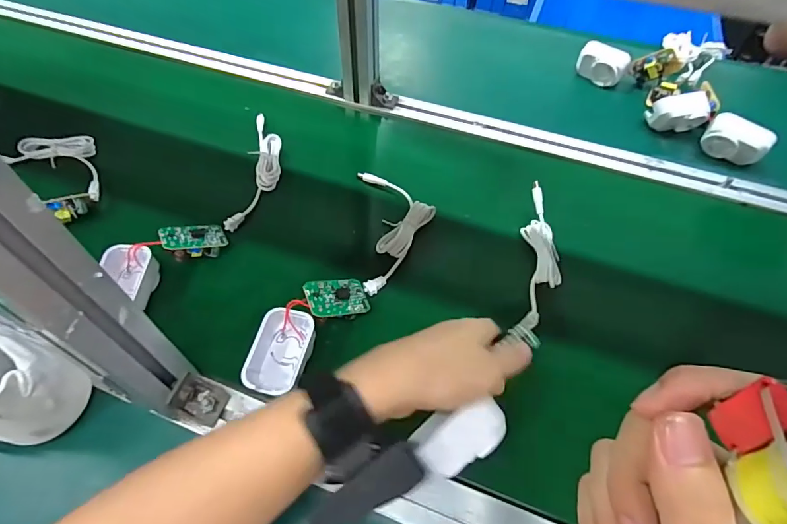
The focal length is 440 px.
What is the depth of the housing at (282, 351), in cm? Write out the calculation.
Edges: (298, 310), (262, 394)
Actual size ≈ 8.0 cm
Size in pixels = √((298 - 262)² + (394 - 310)²) = 91 px
Distance from the camera = focal length × actual size / size in pixels = 440 × 8.0 / 91 = 38.7 cm
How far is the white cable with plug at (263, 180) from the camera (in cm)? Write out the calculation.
Edges: (264, 115), (227, 231)
Actual size ≈ 14.8 cm
Size in pixels = √((264 - 227)² + (231 - 115)²) = 122 px
Distance from the camera = focal length × actual size / size in pixels = 440 × 14.8 / 122 = 53.4 cm
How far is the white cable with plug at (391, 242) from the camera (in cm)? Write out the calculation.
Edges: (365, 172), (372, 296)
Actual size ≈ 13.7 cm
Size in pixels = √((372 - 365)² + (296 - 172)²) = 124 px
Distance from the camera = focal length × actual size / size in pixels = 440 × 13.7 / 124 = 48.6 cm
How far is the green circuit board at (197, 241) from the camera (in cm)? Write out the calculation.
Edges: (160, 242), (228, 240)
Actual size ≈ 7.1 cm
Size in pixels = √((228 - 160)² + (242 - 240)²) = 68 px
Distance from the camera = focal length × actual size / size in pixels = 440 × 7.1 / 68 = 45.9 cm
